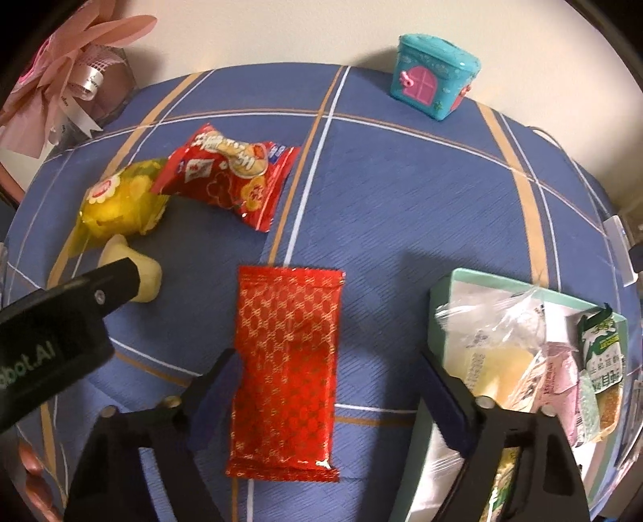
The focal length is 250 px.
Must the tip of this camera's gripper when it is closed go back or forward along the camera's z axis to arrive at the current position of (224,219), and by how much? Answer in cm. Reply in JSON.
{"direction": "forward", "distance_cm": 2.6}

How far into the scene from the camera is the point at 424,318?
14.0 centimetres

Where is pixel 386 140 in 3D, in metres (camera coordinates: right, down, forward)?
(0.053, -0.125, 0.186)

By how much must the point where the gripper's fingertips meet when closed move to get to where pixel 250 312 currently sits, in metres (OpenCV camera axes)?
(-0.042, -0.020, 0.001)

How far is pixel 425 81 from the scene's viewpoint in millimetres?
174

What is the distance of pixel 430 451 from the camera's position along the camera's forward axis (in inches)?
3.50

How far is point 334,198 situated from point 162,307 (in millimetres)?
136

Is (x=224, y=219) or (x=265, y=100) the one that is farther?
(x=265, y=100)

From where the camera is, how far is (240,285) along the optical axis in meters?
0.137

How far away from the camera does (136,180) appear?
0.120 metres

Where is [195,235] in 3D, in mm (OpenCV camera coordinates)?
(-89, -32, 151)

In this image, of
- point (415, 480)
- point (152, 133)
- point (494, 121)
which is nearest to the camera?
point (415, 480)

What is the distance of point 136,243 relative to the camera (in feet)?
0.483

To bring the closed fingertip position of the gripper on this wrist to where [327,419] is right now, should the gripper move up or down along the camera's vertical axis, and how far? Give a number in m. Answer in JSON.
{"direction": "down", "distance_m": 0.033}

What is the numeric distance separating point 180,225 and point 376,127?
187mm

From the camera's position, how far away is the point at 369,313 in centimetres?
14.0

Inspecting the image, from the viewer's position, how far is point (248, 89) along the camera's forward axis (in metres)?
0.213

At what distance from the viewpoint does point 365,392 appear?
0.126 meters

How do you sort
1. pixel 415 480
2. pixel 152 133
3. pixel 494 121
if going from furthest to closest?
pixel 494 121
pixel 152 133
pixel 415 480

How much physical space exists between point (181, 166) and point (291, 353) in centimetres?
13.0

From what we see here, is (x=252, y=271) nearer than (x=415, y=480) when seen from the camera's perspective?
No

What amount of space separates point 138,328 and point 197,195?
0.100 meters

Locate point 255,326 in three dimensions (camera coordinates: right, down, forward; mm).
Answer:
(-38, 23, 127)

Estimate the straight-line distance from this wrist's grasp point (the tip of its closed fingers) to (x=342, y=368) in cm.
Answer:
1.3

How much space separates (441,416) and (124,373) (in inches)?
7.33

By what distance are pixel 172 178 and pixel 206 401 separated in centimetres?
12.9

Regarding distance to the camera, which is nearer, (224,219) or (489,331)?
(489,331)
